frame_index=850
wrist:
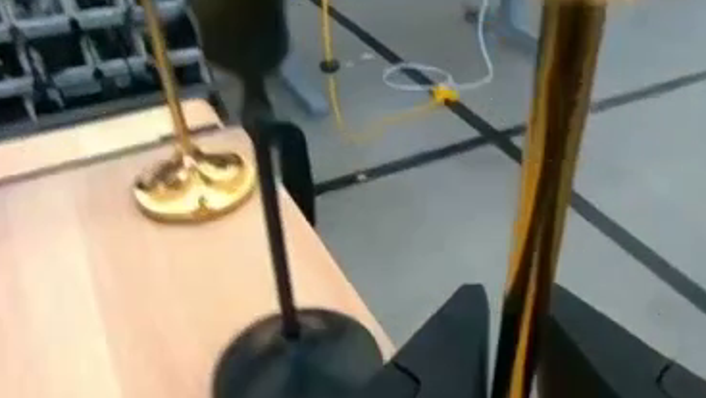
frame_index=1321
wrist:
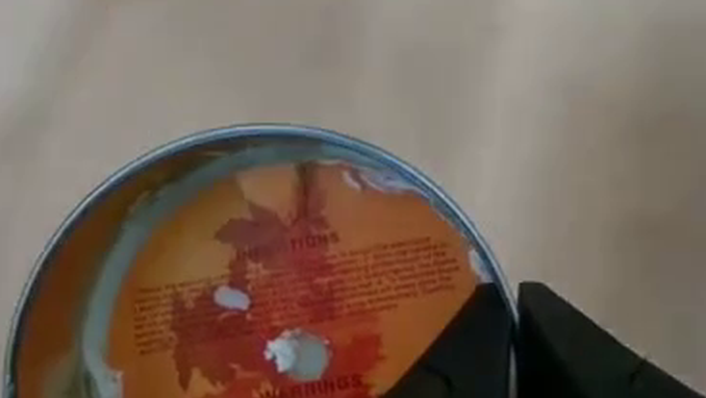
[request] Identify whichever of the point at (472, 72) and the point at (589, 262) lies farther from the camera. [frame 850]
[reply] The point at (472, 72)
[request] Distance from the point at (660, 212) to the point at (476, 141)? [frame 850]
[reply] 0.73 m
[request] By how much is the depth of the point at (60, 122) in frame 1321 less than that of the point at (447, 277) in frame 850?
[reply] 1.44 m
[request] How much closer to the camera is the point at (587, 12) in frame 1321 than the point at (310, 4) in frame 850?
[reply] 3.23 m
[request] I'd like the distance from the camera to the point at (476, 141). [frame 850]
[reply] 2.33 m
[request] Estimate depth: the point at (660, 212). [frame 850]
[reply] 1.90 m
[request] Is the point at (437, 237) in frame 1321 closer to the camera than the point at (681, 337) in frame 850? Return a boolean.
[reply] True
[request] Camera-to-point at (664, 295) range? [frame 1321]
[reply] 0.33 m
